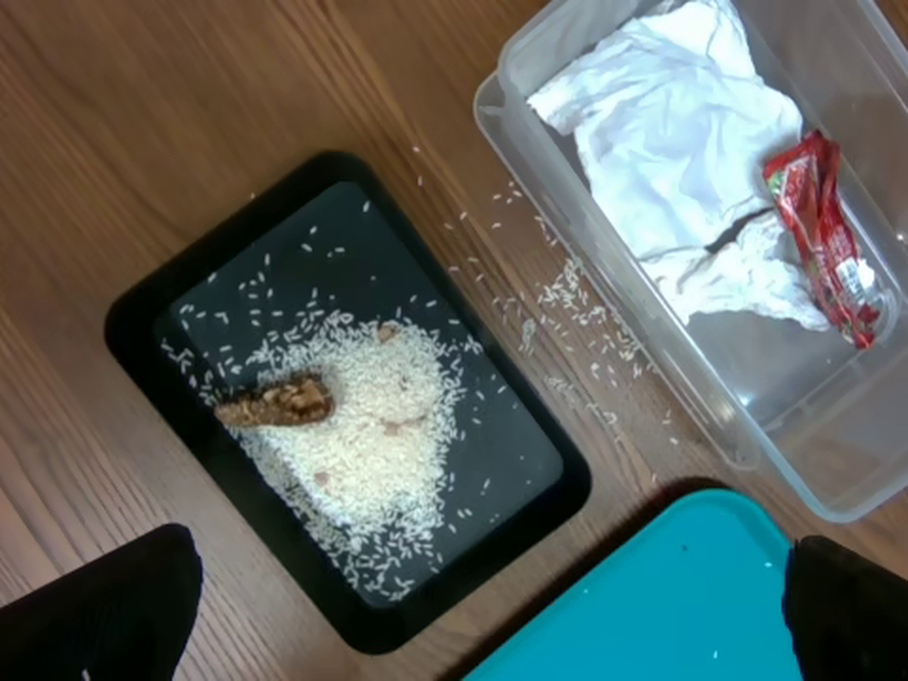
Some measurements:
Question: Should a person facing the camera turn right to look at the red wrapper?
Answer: No.

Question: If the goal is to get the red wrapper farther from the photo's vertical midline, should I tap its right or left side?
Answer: Left.

